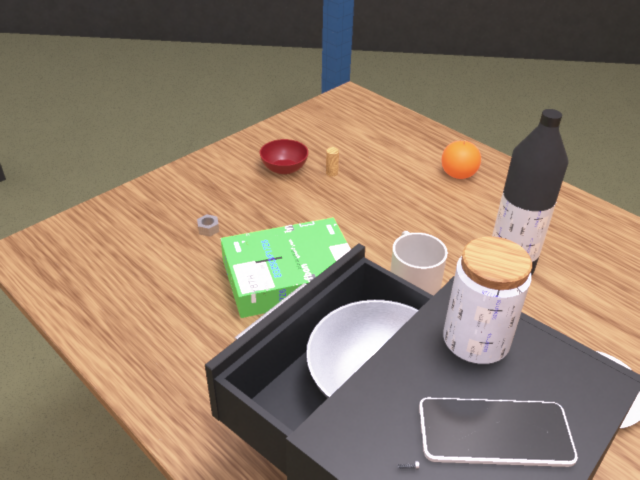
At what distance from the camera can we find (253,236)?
1.179 m

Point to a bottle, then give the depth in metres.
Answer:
(533, 186), 1.052 metres

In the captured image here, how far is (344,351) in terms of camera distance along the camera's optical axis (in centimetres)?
86.9

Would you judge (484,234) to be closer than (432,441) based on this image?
No

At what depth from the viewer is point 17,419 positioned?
76.66 inches

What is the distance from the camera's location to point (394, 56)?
12.773ft

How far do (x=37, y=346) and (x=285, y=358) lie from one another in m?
1.594

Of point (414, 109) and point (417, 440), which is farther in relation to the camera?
point (414, 109)

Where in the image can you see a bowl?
(284,155)

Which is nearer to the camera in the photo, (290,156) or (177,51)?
(290,156)

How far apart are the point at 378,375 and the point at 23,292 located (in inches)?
27.98

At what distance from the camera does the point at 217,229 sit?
126.2 cm

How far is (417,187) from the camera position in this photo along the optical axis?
1394mm

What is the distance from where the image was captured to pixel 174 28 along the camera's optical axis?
12.939 ft

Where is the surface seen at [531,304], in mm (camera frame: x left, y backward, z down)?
(-364, -1136, 111)

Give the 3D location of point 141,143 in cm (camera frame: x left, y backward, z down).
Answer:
(84.2, -311.4, -45.5)

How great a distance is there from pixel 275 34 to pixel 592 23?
5.959 ft

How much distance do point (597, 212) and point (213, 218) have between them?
0.770 metres

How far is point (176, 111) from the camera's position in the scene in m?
3.350
